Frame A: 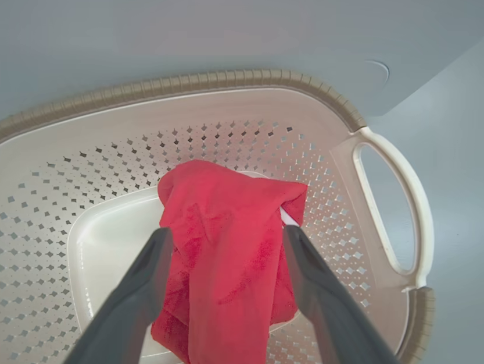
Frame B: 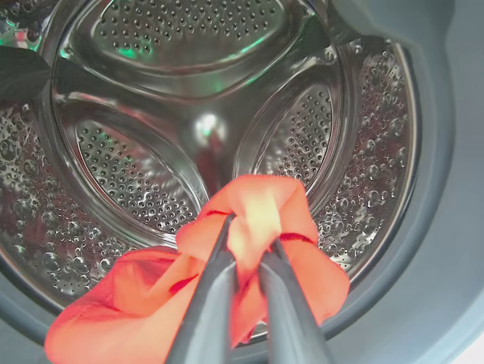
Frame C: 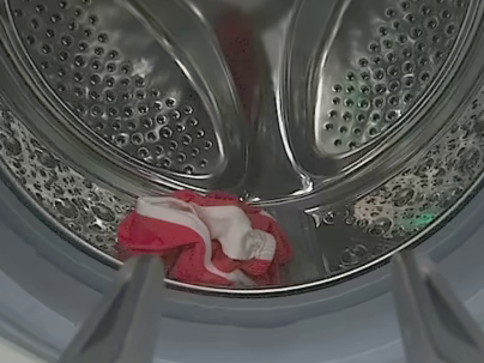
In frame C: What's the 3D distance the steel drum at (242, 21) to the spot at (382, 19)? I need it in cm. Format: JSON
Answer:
{"answer_cm": 12.2}
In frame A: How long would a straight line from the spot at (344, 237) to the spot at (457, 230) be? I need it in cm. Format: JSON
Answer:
{"answer_cm": 21.7}
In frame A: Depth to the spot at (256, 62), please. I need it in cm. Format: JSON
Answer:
{"answer_cm": 18.3}
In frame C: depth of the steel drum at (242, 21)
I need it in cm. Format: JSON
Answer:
{"answer_cm": 51.9}
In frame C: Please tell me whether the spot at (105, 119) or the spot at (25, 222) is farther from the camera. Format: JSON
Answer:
{"answer": "spot at (105, 119)"}
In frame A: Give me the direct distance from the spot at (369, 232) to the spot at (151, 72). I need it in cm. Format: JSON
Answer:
{"answer_cm": 16.6}
